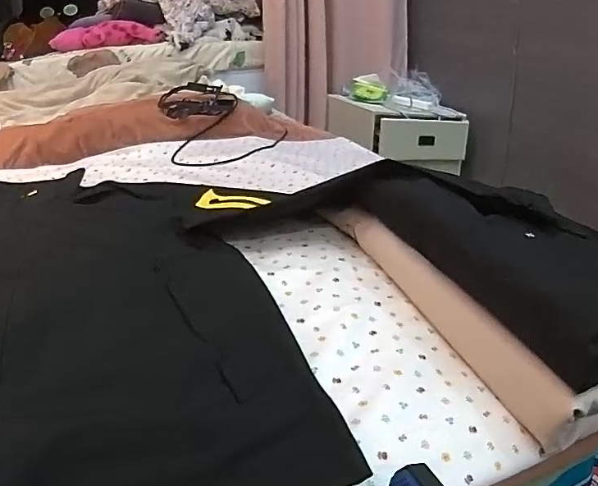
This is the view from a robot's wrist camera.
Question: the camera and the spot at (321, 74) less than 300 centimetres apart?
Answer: yes

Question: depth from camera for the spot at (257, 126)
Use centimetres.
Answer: 102 centimetres

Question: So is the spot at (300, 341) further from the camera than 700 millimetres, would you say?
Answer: no

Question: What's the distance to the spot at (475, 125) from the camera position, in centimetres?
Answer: 183 centimetres

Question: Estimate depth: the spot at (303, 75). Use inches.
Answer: 72 inches

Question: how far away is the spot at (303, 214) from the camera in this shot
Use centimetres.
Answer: 65 centimetres

